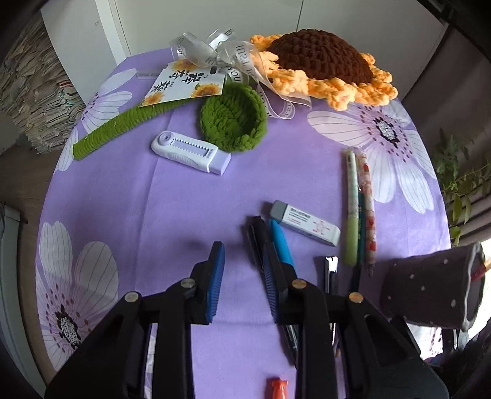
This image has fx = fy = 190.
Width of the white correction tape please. 1.0 in.
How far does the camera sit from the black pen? 5.5 in.
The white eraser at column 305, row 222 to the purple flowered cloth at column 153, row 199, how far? 5.1 in.
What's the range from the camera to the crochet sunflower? 5.7 in.
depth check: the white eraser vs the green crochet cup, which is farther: The green crochet cup.
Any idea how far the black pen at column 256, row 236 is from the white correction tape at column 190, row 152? 3.5 in.
